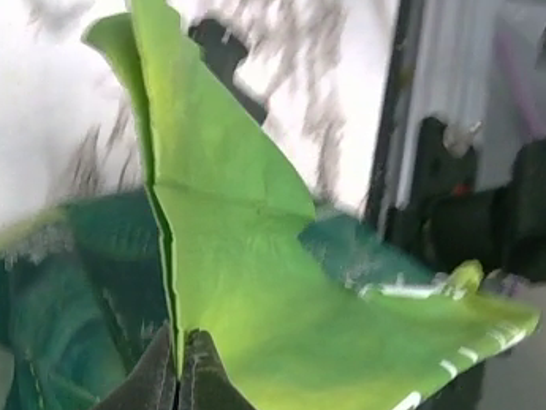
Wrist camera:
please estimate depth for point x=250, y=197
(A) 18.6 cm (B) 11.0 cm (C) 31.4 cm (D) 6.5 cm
A
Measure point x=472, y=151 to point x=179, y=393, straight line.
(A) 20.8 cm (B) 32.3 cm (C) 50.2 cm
C
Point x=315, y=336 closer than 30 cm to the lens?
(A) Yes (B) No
A
